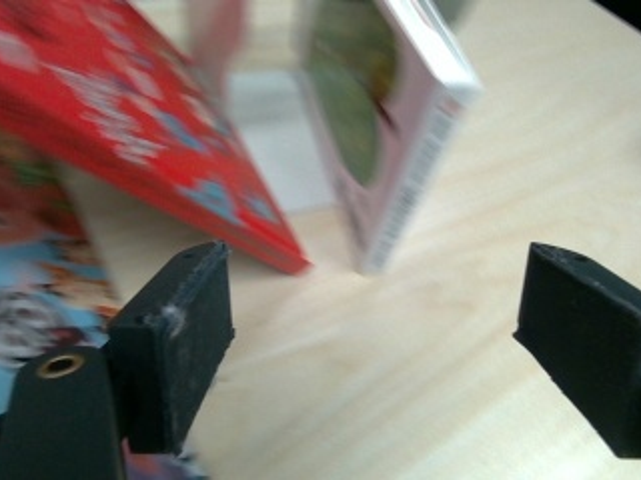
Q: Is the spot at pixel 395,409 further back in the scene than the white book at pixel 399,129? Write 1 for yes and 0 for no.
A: 1
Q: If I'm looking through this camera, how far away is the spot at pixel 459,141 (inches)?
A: about 13.2 in
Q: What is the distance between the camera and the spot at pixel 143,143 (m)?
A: about 0.166 m
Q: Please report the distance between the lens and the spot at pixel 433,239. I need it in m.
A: about 0.272 m
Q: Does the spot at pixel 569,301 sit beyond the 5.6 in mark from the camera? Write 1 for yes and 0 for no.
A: 0
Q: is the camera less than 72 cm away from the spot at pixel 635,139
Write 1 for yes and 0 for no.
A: 1
